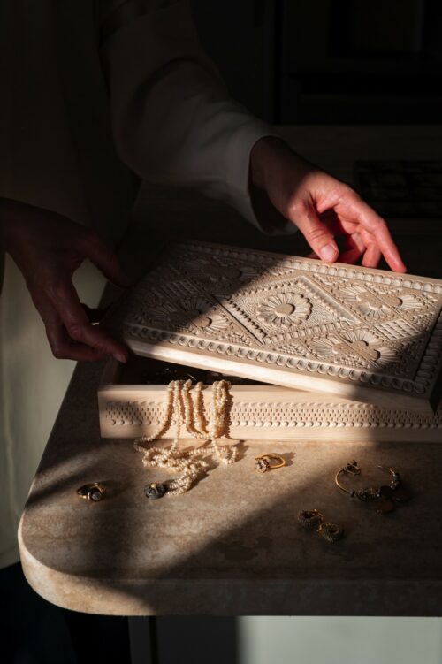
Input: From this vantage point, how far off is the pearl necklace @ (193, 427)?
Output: 4ft
